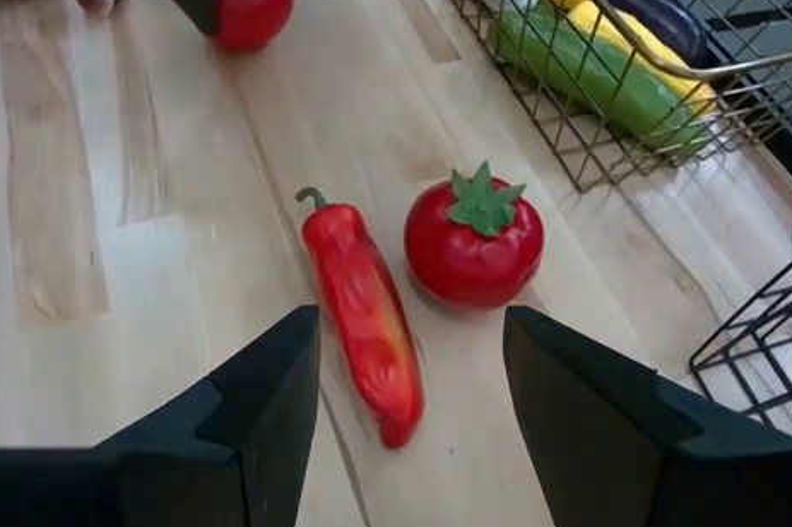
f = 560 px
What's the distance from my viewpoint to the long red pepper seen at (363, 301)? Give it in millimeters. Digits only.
263

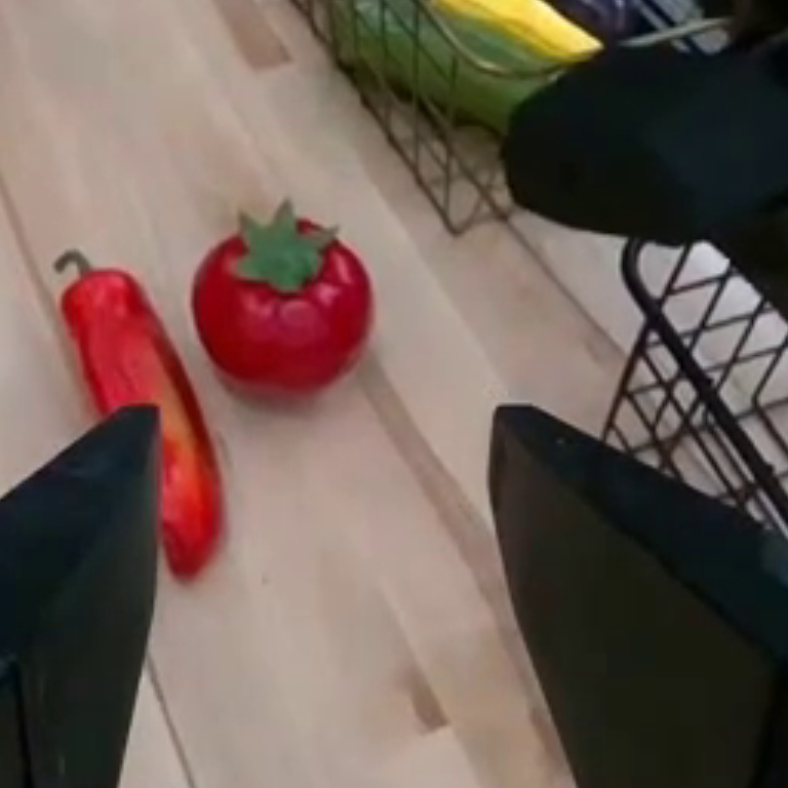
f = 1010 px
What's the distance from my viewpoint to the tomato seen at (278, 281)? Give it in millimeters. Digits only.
363

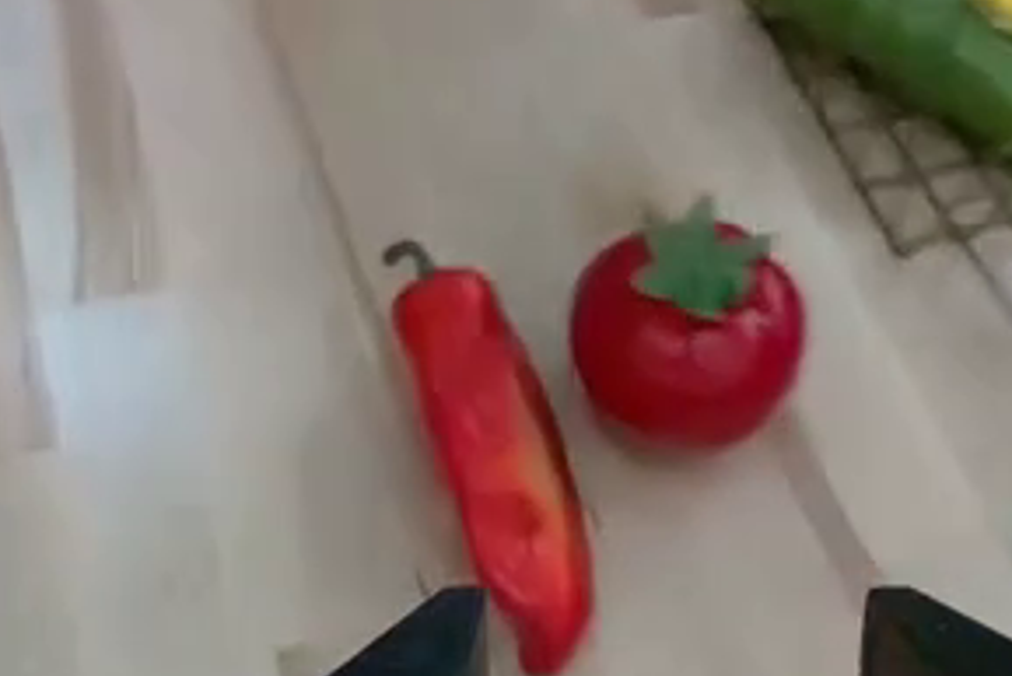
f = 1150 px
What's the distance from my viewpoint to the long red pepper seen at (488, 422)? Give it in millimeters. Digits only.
317

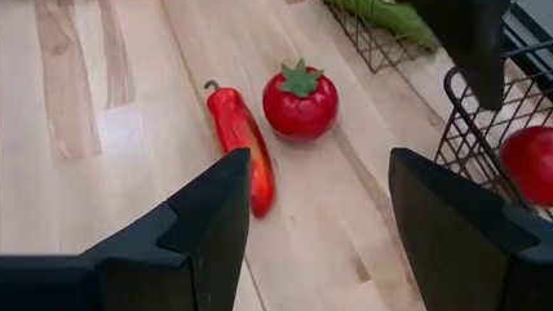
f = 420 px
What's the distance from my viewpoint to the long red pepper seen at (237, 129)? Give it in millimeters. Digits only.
369

